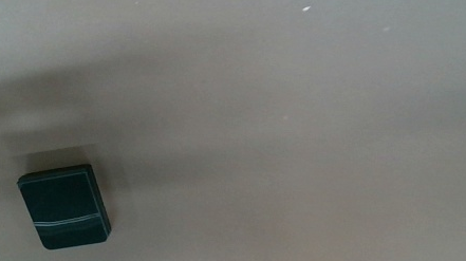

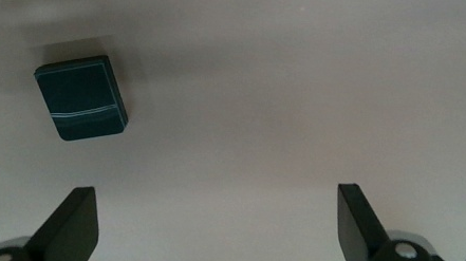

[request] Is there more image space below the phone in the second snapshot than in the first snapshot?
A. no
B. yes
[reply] B
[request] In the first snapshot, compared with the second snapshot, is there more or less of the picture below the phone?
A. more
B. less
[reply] B
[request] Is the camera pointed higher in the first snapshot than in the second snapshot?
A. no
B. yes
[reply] B
